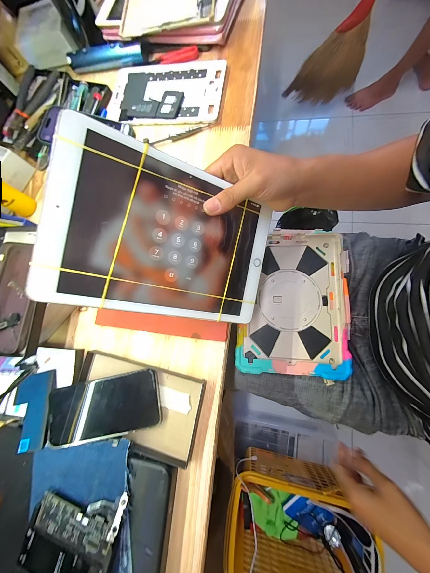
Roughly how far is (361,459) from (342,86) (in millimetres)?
1378

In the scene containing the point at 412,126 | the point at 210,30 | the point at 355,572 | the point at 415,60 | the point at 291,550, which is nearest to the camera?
the point at 210,30

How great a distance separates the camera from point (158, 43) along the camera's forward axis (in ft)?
1.217

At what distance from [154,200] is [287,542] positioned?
37.77 inches

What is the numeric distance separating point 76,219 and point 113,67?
408 mm

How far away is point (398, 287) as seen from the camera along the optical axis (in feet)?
0.982

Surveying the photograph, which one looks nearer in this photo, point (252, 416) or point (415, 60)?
point (252, 416)

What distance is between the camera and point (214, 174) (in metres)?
0.240

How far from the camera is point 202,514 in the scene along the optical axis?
245 millimetres

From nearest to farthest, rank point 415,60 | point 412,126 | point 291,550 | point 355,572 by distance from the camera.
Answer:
point 355,572 → point 291,550 → point 415,60 → point 412,126

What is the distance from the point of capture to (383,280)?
345mm

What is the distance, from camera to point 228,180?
0.814 feet

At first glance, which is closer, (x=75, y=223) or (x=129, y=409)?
(x=75, y=223)

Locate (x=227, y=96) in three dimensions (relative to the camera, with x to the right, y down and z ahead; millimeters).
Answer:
(21, -318, 341)

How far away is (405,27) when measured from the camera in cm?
106.2

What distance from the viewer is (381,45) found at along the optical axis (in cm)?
112.6

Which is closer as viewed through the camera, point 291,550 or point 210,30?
point 210,30

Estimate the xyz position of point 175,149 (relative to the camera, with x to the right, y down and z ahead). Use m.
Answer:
(-0.067, -0.236, 0.352)

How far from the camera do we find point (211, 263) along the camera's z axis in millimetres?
247

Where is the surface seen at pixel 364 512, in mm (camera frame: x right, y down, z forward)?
(200, 301, 273)

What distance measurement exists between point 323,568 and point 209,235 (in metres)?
0.929

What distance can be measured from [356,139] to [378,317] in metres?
1.256

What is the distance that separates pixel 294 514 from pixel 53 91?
118.8 centimetres
